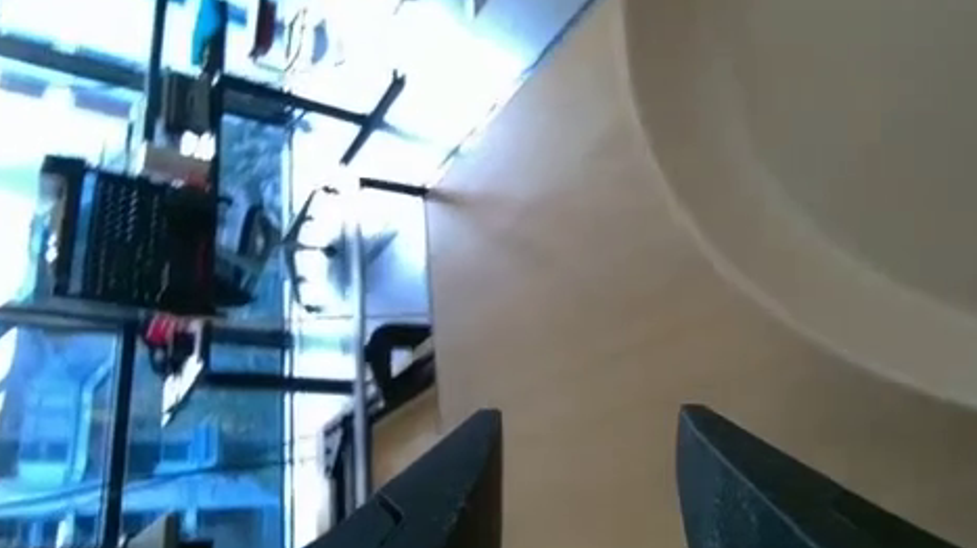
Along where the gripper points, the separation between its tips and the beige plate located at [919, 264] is 2.9 cm.
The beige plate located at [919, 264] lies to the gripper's right.
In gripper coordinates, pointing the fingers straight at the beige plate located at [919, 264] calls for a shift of 6.5 cm to the right and 2.0 cm up.
